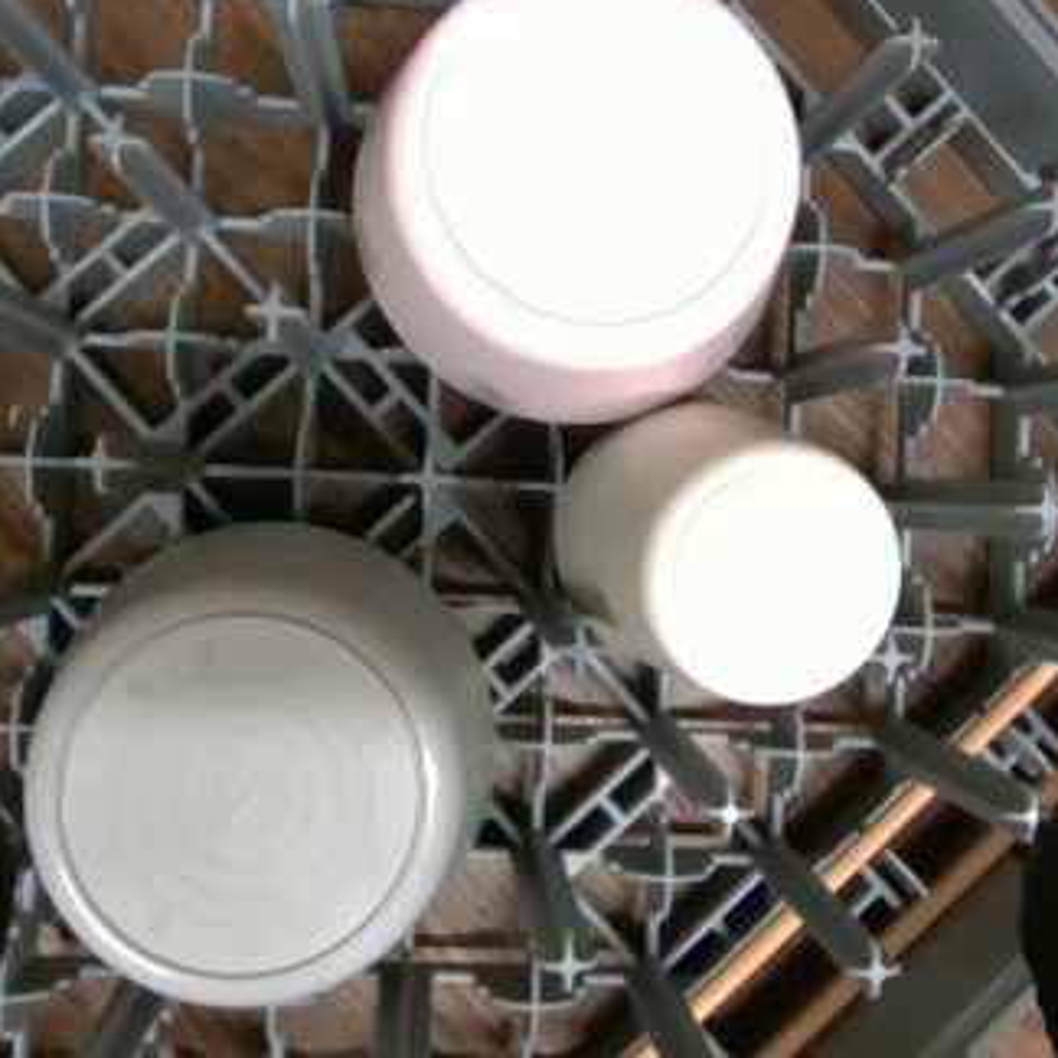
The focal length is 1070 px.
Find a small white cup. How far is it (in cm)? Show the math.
Position in the image: (726, 533)
Edges: (678, 666), (782, 430)
Size in pixels = sqrt((782 - 678)**2 + (666 - 430)**2) = 258 px
Physical size ~ 5.5 cm
Distance = focal length * physical size / size in pixels = 1070 * 5.5 / 258 = 22.8 cm
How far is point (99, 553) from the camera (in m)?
0.31
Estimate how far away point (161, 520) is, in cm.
31.4
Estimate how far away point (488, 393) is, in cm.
27.8
